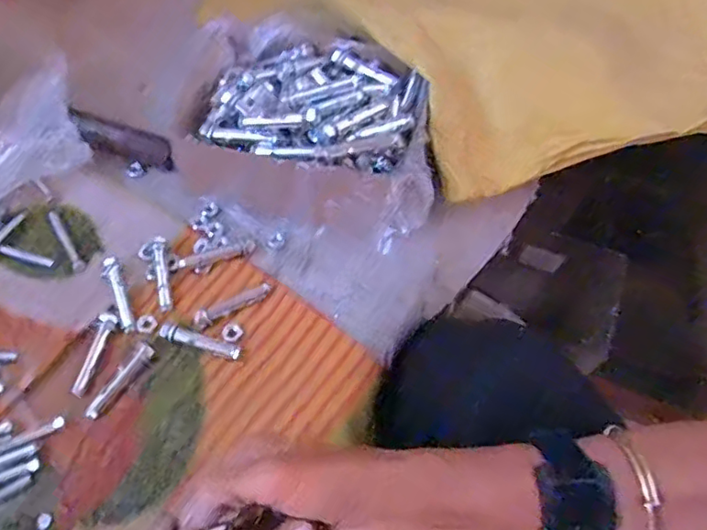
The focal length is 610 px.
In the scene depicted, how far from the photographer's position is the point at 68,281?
423 mm

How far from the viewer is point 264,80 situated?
1.531 ft

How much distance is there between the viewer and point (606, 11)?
57.4 cm

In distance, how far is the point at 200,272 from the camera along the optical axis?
441mm

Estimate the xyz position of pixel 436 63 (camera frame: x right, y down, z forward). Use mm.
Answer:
(61, -151, 461)

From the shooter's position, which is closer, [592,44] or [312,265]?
[312,265]

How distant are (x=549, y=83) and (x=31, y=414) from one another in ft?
1.505

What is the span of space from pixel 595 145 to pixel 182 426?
0.375 metres

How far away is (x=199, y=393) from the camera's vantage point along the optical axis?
398 mm

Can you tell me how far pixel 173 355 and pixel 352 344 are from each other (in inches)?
4.84

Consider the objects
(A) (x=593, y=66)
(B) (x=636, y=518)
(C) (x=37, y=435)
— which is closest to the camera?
(B) (x=636, y=518)

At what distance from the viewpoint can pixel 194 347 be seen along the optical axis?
408 millimetres

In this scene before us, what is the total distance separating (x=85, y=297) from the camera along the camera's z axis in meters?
0.416

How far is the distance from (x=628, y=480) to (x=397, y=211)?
198 mm

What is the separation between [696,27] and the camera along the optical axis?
58.2 centimetres

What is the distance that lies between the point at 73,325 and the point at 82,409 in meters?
0.061

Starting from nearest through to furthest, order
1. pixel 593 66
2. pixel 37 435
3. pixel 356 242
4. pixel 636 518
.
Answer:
pixel 636 518, pixel 37 435, pixel 356 242, pixel 593 66

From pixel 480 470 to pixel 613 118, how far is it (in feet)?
1.080

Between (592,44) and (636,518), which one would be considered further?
(592,44)

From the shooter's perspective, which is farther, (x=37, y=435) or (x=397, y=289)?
(x=397, y=289)

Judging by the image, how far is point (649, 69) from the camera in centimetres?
56.0

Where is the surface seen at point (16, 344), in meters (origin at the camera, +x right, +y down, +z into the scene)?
(-0.229, 0.054, 0.395)

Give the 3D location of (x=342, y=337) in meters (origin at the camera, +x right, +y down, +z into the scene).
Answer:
(-0.008, 0.051, 0.422)
